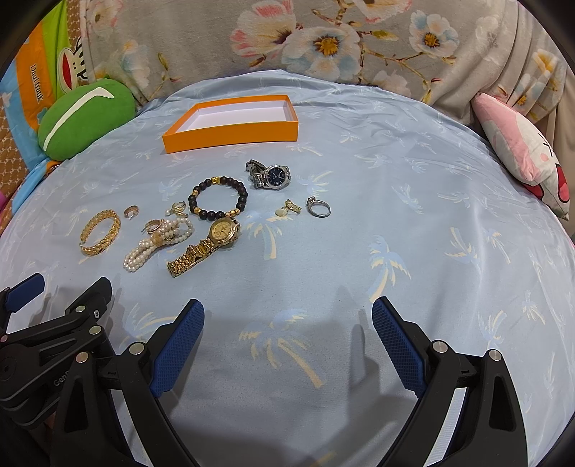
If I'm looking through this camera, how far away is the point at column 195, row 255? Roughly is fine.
0.15 meters

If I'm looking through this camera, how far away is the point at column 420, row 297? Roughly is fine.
0.13 meters

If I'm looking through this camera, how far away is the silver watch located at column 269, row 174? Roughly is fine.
0.21 meters

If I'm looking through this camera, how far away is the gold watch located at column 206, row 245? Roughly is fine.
0.16 meters

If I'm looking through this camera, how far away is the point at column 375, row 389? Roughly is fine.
0.10 meters

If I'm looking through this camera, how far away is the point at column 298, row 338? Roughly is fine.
0.12 meters

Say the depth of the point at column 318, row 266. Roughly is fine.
0.15 meters

